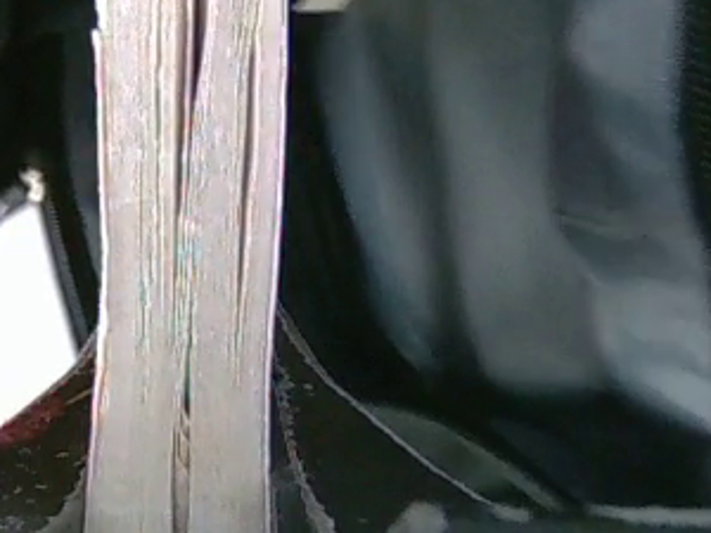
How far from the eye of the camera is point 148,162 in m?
0.082

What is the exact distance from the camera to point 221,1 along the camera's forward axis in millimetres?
85

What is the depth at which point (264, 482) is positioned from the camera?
84 mm

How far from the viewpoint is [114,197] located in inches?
3.32

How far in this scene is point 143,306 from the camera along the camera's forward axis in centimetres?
8.3

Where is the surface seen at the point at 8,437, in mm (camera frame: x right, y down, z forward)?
(-33, 16, 87)

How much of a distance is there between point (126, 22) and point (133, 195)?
0.017 m

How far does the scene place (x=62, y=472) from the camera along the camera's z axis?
79 millimetres

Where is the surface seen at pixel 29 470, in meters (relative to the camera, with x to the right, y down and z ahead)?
(-0.028, 0.018, 0.079)

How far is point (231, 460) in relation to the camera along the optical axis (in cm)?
8.5

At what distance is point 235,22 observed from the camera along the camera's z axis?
8.5cm

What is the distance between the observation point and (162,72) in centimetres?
8.4

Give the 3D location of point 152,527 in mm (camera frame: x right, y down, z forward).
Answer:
(-18, 23, 82)
